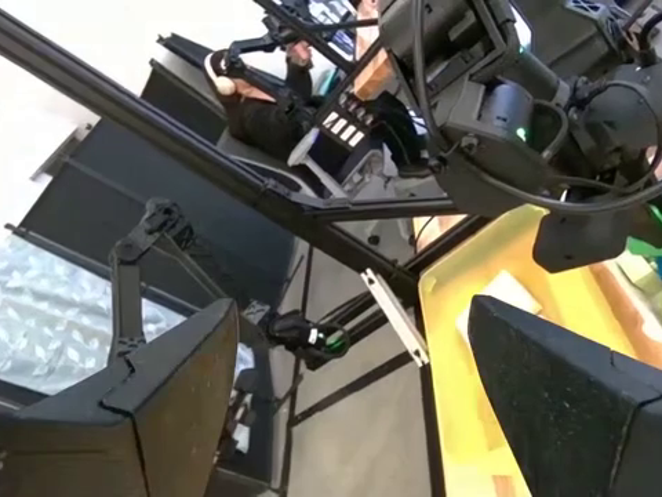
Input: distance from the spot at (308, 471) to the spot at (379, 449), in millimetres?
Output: Best guess: 510 mm.
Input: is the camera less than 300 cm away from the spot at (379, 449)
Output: Yep.
